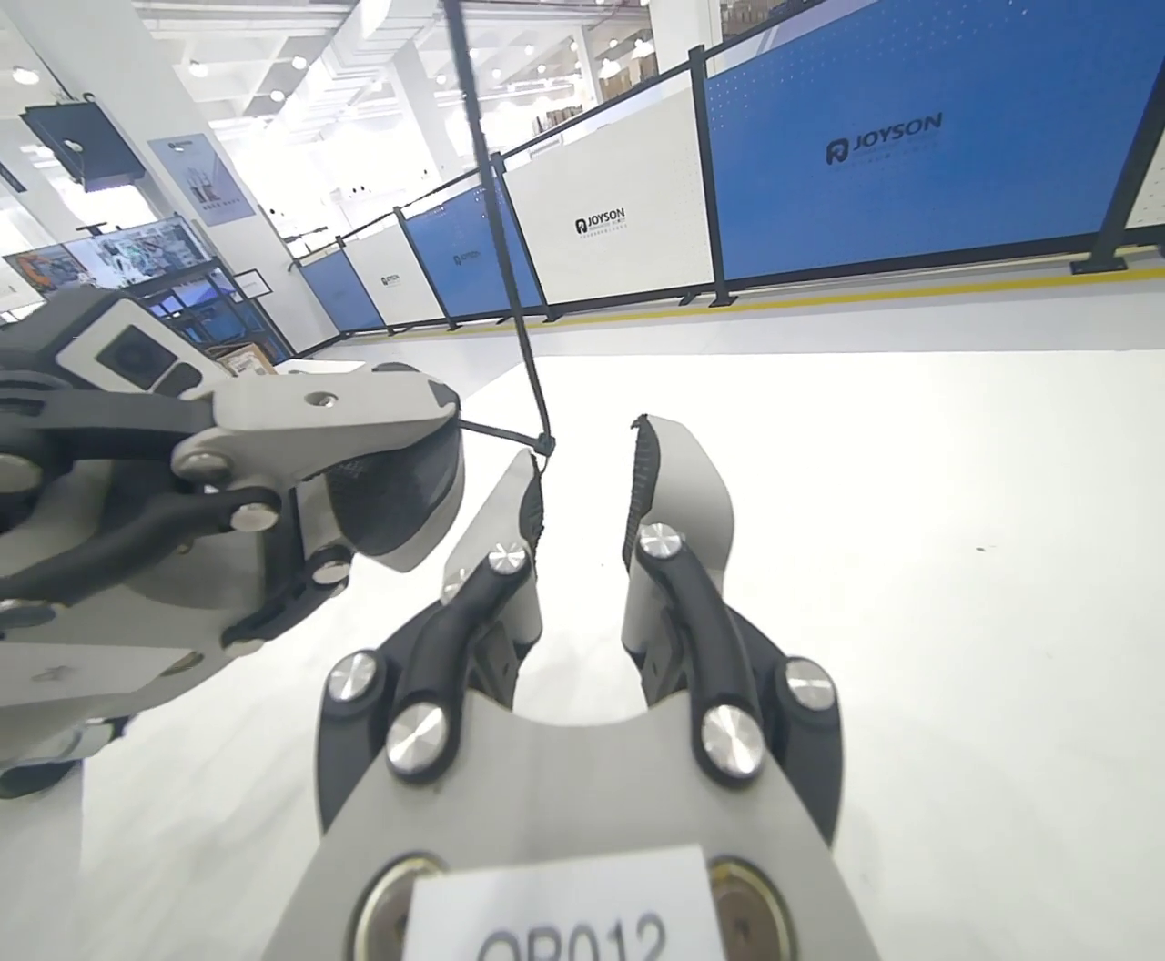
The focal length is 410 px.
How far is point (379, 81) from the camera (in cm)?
501.9
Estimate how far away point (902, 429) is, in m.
0.29
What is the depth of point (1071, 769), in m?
0.14
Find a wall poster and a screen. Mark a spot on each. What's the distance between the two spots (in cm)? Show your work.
Wall poster: at (201, 177), depth ≈ 378.5 cm
Screen: at (117, 249), depth ≈ 348.3 cm
Difference in the image plane ≈ 94.1 cm
Depth difference = 378.5 - 348.3 = 30.2 cm
Straight-line distance = sqrt(difference in the image plane^2 + depth difference^2) = sqrt(94.1^2 + 30.2^2) = 98.8 cm
